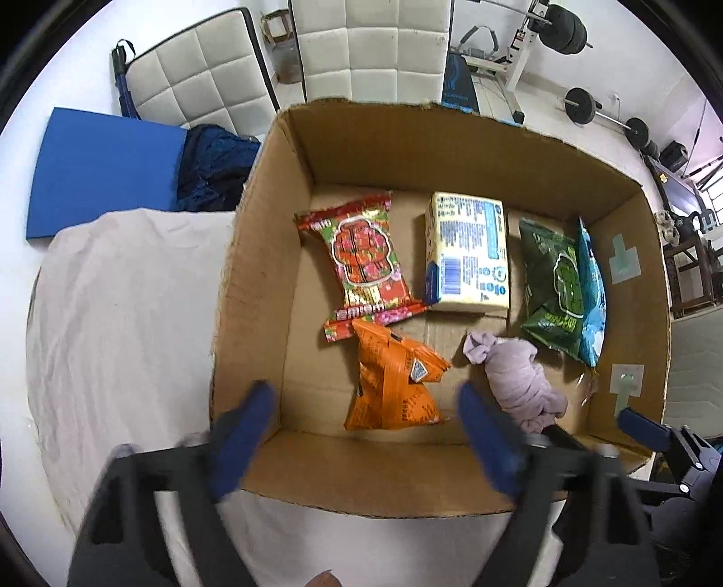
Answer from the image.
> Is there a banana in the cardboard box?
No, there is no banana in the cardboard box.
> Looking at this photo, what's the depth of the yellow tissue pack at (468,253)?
Seen from the camera, the yellow tissue pack at (468,253) lies at a depth of 20.3 cm.
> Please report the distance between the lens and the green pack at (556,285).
In camera coordinates, the green pack at (556,285) has a depth of 19.6 cm.
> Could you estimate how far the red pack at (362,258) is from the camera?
The z-distance from the camera to the red pack at (362,258) is 21.9 cm.
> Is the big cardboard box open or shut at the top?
Open
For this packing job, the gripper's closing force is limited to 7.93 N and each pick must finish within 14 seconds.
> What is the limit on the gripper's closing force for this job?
7.93 N
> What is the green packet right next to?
The green packet is right next to a blue packet inside the cardboard box.
